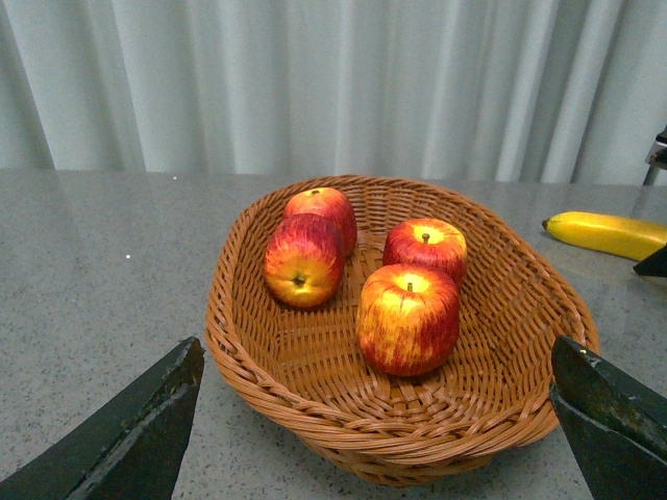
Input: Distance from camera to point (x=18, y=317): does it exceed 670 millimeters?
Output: no
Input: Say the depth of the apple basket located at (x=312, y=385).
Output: 266 millimeters
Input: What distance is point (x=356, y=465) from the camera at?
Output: 200 millimeters
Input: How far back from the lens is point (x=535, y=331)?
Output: 273 millimeters
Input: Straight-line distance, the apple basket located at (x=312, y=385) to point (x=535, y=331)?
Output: 151 millimeters
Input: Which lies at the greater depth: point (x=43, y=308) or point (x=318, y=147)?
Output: point (x=318, y=147)
